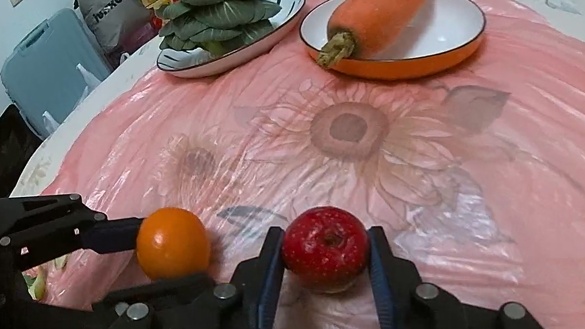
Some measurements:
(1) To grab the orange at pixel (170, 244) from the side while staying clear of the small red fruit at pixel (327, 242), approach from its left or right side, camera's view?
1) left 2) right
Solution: 1)
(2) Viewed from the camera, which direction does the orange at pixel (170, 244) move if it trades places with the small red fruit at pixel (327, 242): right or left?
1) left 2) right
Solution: 2)
